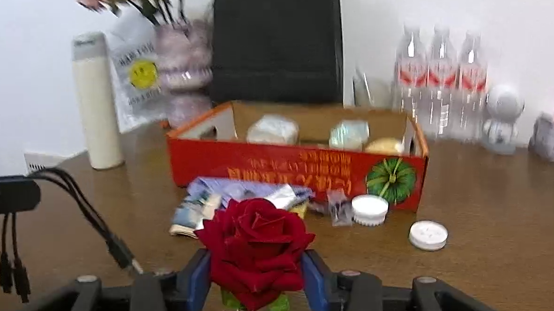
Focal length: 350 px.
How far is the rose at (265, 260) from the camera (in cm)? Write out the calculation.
True size ~ 4.2 cm
Edges: (224, 209), (289, 290)
Size in pixels = sqrt((289 - 224)**2 + (290 - 209)**2) = 104 px
Distance from the camera = focal length * true size / size in pixels = 350 * 4.2 / 104 = 14.1 cm
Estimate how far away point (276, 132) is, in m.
0.550
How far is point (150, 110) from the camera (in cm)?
84.0
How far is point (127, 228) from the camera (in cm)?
37.7
